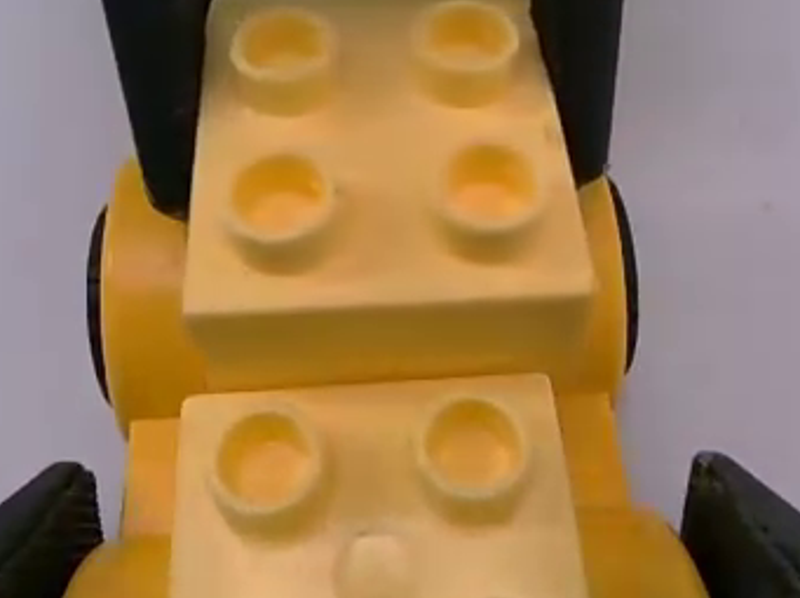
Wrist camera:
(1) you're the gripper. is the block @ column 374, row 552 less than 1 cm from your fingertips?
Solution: nope
